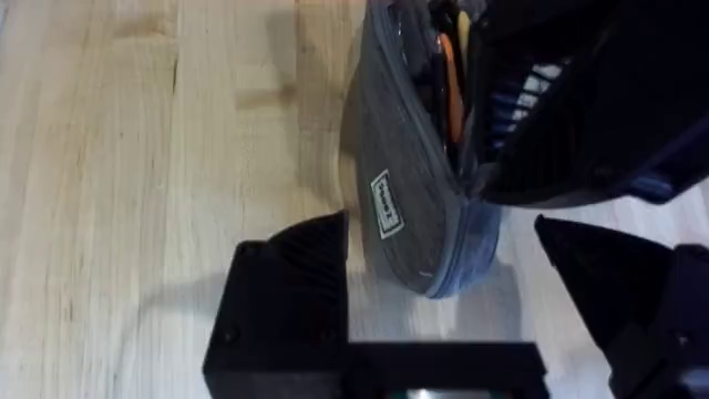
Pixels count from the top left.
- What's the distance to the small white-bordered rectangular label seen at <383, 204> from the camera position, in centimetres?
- 24.4 centimetres
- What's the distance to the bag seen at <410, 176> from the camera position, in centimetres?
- 22.7 centimetres
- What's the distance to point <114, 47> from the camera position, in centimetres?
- 31.5 centimetres
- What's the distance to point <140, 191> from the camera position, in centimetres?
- 28.3 centimetres
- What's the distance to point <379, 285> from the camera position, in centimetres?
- 28.1 centimetres
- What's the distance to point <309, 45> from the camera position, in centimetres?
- 33.4 centimetres
